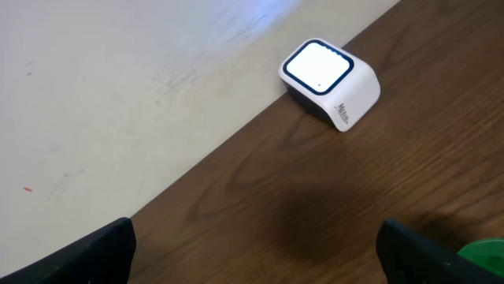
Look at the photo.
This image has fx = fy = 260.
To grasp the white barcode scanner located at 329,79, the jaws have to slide right.
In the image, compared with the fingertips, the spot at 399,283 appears lower.
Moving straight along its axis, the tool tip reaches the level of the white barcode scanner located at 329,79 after 28.0 cm.
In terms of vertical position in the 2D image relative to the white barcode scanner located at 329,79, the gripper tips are further down.
